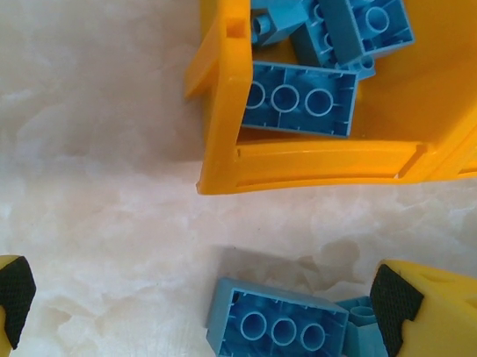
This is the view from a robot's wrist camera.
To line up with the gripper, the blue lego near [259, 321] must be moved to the left in this image.
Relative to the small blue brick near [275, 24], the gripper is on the left.
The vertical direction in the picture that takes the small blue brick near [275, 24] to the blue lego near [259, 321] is down.
